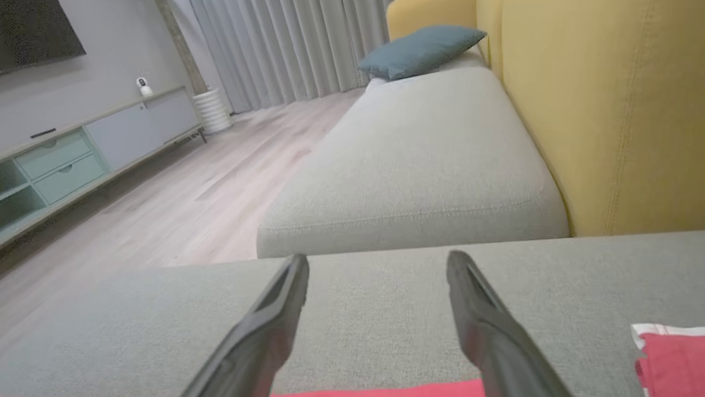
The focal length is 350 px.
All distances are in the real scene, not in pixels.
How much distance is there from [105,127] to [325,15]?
2.237 m

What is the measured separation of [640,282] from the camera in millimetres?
276

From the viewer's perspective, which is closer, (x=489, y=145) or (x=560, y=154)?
(x=560, y=154)

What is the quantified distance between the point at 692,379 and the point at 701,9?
14.01 inches

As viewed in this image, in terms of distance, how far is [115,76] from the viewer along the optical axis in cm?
281.4

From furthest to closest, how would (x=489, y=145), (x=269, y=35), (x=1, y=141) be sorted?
(x=269, y=35)
(x=1, y=141)
(x=489, y=145)

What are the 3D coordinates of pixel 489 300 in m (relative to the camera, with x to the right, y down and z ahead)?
(0.035, 0.026, 0.085)

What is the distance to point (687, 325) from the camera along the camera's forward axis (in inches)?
8.90

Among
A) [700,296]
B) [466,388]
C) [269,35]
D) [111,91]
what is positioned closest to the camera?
[466,388]

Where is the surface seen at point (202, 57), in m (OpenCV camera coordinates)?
(-1.536, -1.434, 3.767)

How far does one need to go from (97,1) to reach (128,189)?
4.798 feet

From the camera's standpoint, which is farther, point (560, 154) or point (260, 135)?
point (260, 135)

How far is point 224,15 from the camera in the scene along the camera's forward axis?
378.0cm

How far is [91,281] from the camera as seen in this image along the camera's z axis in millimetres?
1410

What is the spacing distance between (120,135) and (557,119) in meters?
2.643

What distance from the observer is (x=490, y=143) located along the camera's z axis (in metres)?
0.682

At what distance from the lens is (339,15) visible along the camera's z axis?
11.538ft

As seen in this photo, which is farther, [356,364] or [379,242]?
[379,242]

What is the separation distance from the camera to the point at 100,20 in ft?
9.062

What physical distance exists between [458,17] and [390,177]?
2289 mm

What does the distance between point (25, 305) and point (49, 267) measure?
1.080ft

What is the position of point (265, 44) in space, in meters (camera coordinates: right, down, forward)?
(-0.895, -1.593, 3.813)

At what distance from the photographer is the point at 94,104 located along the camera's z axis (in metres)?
2.627
